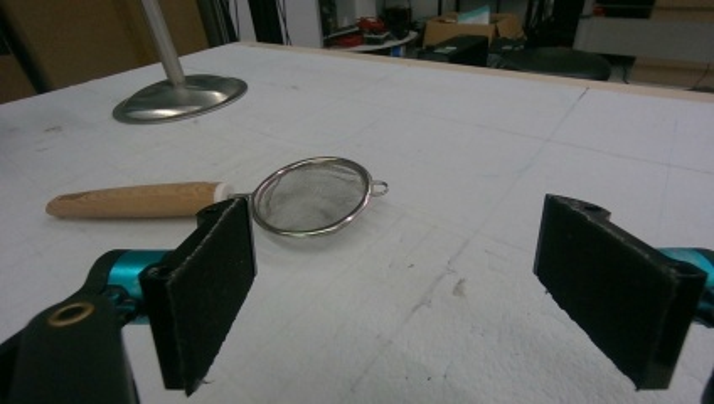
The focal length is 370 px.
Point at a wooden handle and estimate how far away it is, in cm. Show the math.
Pixel: (164, 199)
Opposite edges: (137, 185), (139, 216)
Size in pixels = sqrt((139 - 137)**2 + (216 - 185)**2) = 31 px
Real size ~ 1.9 cm
Depth = focal length * real size / size in pixels = 370 * 1.9 / 31 = 22.7 cm
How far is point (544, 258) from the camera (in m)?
0.094
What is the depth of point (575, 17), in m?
1.963
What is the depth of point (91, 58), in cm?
156.8
